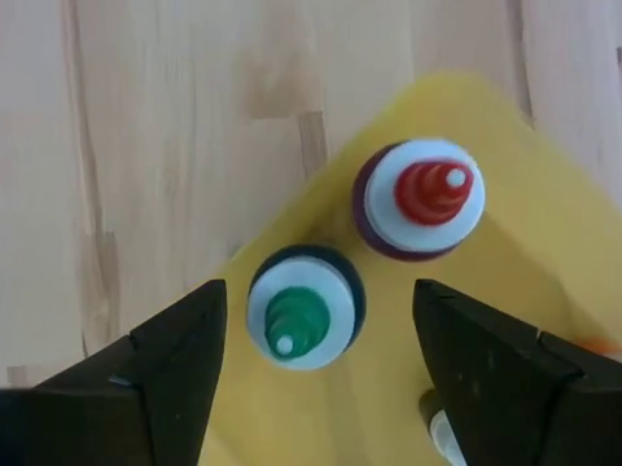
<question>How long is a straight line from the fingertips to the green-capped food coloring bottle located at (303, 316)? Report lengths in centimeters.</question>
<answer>1.4 cm</answer>
